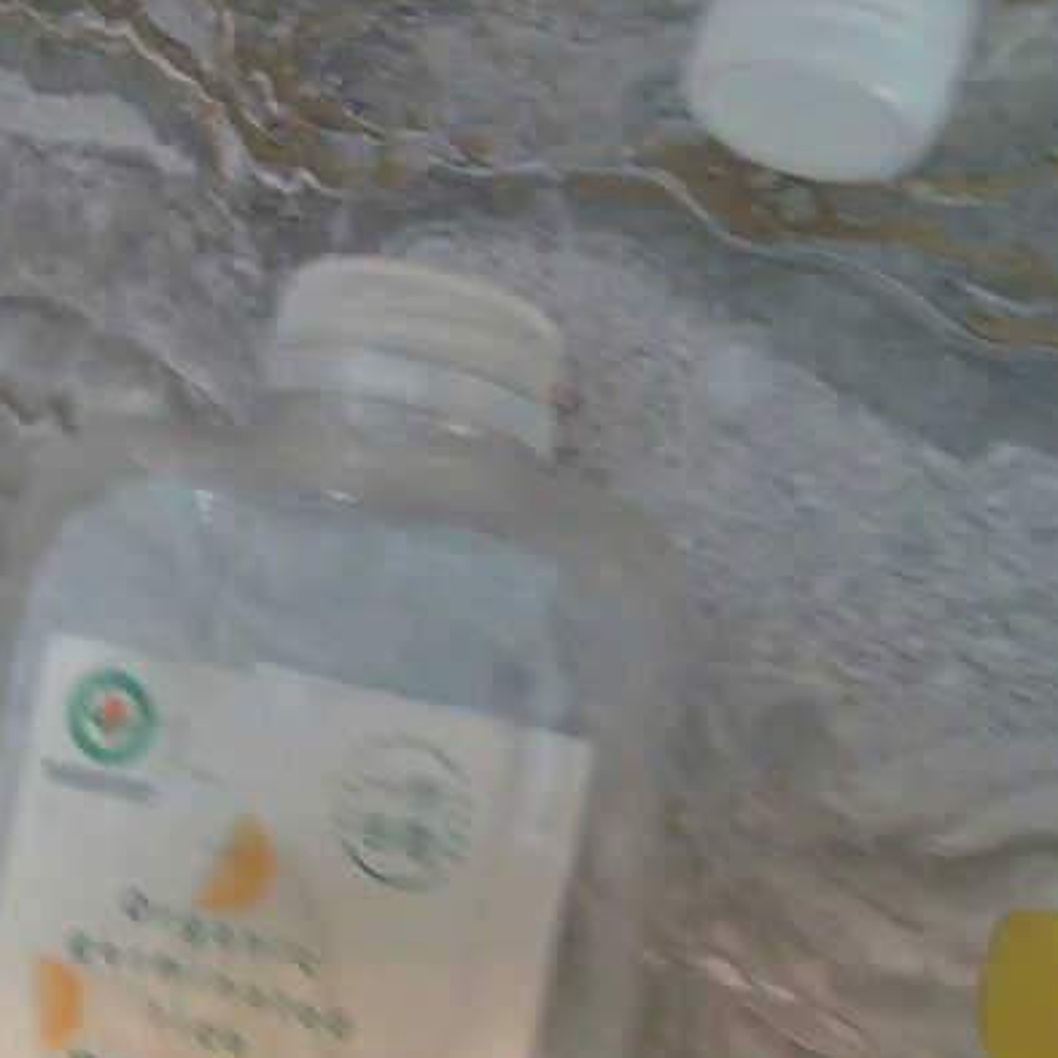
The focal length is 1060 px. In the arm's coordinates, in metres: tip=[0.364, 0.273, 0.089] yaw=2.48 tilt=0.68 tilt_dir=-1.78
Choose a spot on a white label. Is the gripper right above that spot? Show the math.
White label: pixel (278, 892)
Going straight down, the gripper lands at: (544, 924)
Error right in the picture ≈ -0.029 m
Error up in the picture ≈ 0.004 m
Picture right, in the arm's axes = (cos(yaw), sin(yaw)) = (cos(2.48), sin(2.48)) = (-0.789, 0.614)
Picture up, in the arm's axes = (-sin(yaw), cos(yaw)) = (-0.614, -0.789)
Move = error right × picture right + error up × picture up = -0.029 × (-0.789, 0.614) + 0.004 × (-0.614, -0.789) = (0.020, -0.021) m
Target = tip + move = (0.364, 0.273) + (0.020, -0.021) = (0.384, 0.252) m
Distance to move = √(0.020² + (-0.021)²) = 0.029 m
Lined up (within 0.02 m)? 0.029 ≥ 0.02, so no
